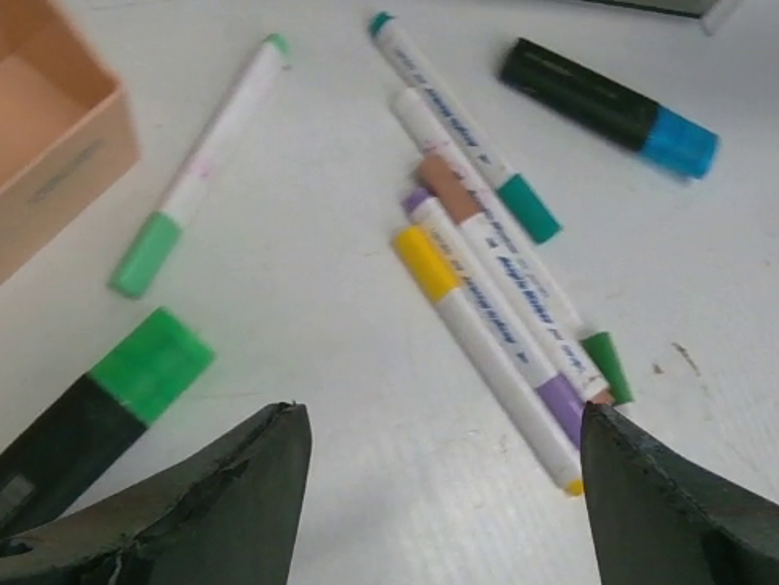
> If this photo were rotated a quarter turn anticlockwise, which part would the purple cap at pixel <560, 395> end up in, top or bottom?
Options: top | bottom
top
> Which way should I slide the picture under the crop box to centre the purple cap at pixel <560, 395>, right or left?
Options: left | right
left
